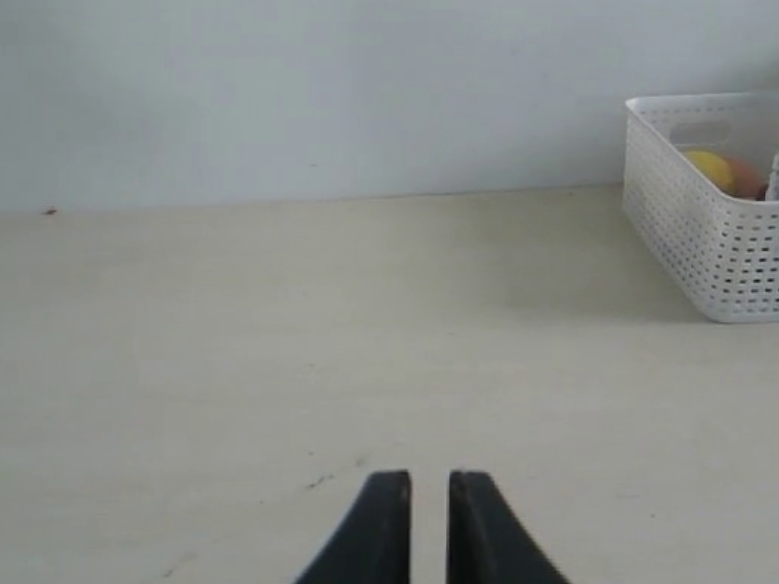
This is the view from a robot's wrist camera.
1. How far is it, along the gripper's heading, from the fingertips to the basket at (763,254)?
34.9 centimetres.
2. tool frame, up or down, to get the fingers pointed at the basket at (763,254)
Down.
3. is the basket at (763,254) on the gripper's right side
Yes.
